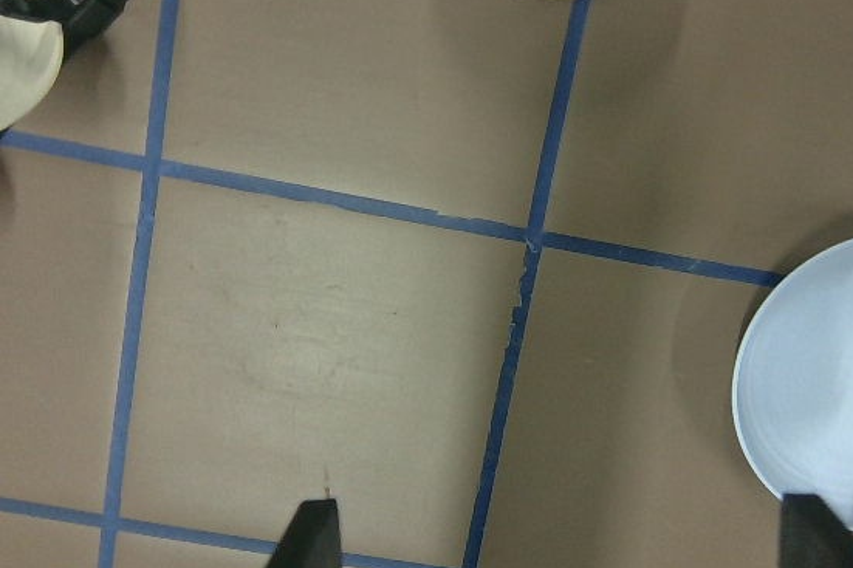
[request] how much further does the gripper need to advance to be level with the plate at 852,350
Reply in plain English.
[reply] The approach depth from the fingertips to the plate at 852,350 is about 313 mm.
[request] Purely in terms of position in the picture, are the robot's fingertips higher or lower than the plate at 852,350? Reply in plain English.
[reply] In the picture, the robot's fingertips appear lower than the plate at 852,350.
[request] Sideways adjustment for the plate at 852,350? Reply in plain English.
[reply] To line the gripper up with the plate at 852,350, it needs to move 218 mm right.
